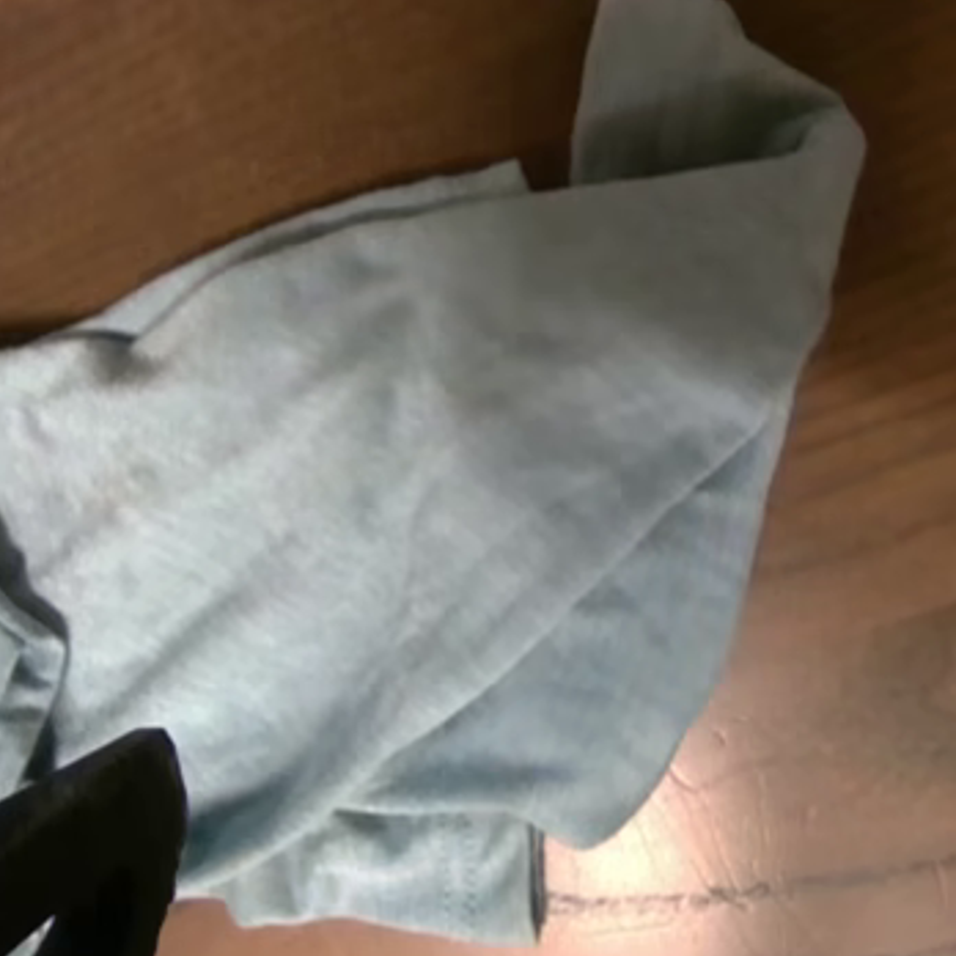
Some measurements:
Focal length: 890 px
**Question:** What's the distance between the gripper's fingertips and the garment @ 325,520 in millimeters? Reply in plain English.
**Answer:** Approximately 118 millimetres.

